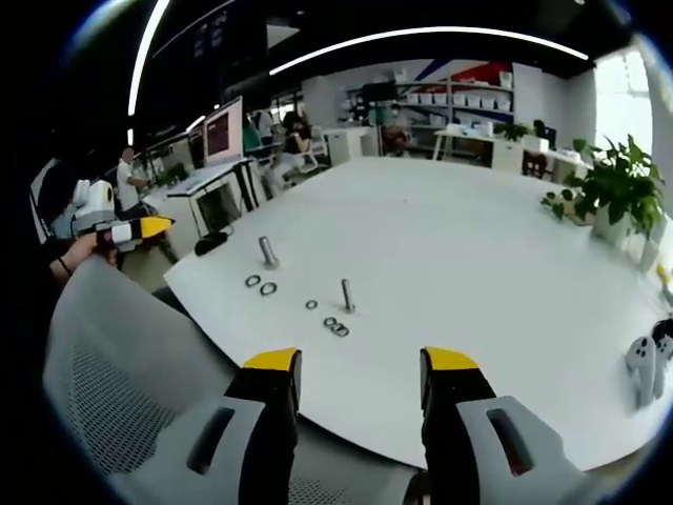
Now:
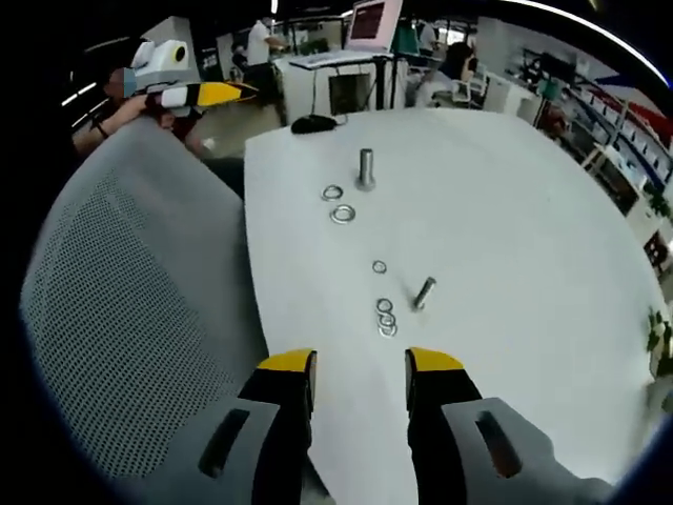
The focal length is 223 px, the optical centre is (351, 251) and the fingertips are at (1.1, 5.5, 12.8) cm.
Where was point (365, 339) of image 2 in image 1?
[329, 345]
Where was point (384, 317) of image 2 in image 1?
[334, 327]
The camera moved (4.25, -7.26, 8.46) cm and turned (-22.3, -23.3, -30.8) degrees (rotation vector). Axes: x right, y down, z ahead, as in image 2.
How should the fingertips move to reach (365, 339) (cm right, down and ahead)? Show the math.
In image 1: (329, 345)
Lens distortion: small
Corrected for the turn = (329, 345) rotated by (22.3, 23.3, 30.8) degrees = (396, 257)
Disparity in y = 257 - 339 = -82 px
Pixels from centre = 257 - 251 = 6 px
Depth = (focal length × move down - pixels from centre × move ahead) / disparity = (223 × (-7.26) - 6 × 8.46) / (-82) = (-1618.98 - 50.76) / (-82) = -1669.74 / (-82) = 20.4 cm
Right of the camera ≈ 1.4 cm
Down from the camera ≈ 8.5 cm
Offset = (right, down, depth) - fingertips = (1.4, 8.5, 20.4) - (1.1, 5.5, 12.8) = (0.3, 3.0, 7.6) cm
Between the fingers? no
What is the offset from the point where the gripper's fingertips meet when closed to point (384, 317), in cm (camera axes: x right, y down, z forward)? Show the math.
In image 1: (334, 327)
Lens distortion: small
Corrected for the turn = (334, 327) rotated by (22.3, 23.3, 30.8) degrees = (409, 247)
Disparity in y = 247 - 317 = -70 px
Pixels from centre = 247 - 251 = -4 px
Depth = (focal length × move down - pixels from centre × move ahead) / disparity = (223 × (-7.26) - (-4) × 8.46) / (-70) = (-1618.98 - (-33.84)) / (-70) = -1585.14 / (-70) = 22.6 cm
Right of the camera ≈ 3.5 cm
Down from the camera ≈ 7.0 cm
Offset = (right, down, depth) - fingertips = (3.5, 7.0, 22.6) - (1.1, 5.5, 12.8) = (2.4, 1.5, 9.8) cm
Between the fingers? no
